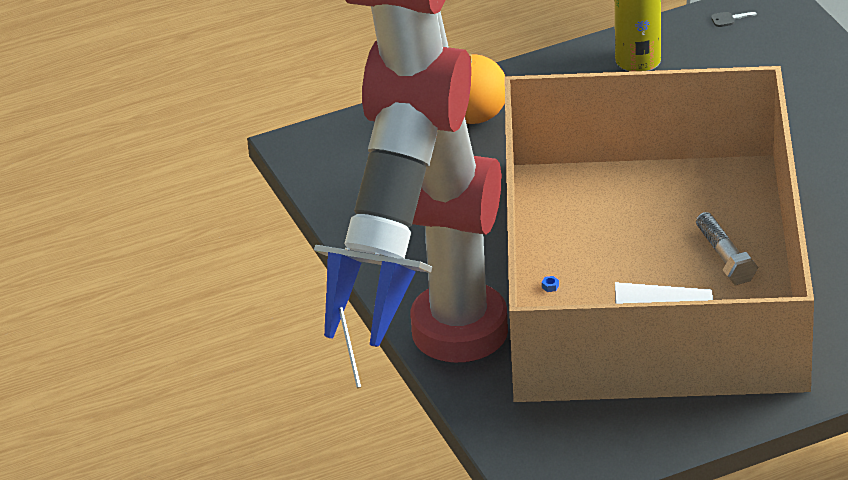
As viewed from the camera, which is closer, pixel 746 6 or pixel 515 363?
pixel 515 363

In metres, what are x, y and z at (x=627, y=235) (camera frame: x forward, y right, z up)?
(3.287, 0.219, 0.005)

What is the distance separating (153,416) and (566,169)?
1278 millimetres

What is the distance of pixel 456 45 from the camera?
5.190 m

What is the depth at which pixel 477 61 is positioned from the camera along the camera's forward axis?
11.267ft

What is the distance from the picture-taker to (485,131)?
3453 millimetres

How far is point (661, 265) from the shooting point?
324.4 centimetres

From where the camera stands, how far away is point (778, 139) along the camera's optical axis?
3.304 m

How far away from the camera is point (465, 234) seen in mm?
3063

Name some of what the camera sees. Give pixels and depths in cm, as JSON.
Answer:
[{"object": "bolt", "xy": [727, 250], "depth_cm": 321.9}]

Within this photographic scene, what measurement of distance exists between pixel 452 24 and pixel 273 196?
54.8cm

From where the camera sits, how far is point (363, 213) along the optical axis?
278.4cm

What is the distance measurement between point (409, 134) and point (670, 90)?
62.0cm

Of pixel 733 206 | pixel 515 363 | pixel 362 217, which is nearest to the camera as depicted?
pixel 362 217

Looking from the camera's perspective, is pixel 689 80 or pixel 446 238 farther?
pixel 689 80

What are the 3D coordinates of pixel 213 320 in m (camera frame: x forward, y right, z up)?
(4.650, -0.321, -0.123)

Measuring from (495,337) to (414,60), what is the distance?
456mm

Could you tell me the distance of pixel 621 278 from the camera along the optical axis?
323.0cm
